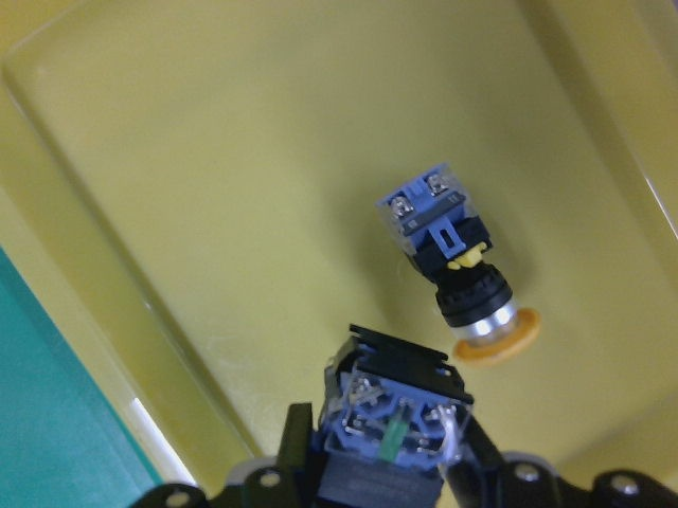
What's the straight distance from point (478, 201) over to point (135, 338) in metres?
0.159 meters

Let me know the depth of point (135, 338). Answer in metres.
0.204 meters

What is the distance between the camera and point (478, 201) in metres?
0.220 meters

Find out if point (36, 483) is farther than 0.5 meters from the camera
no

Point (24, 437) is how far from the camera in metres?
0.226 meters

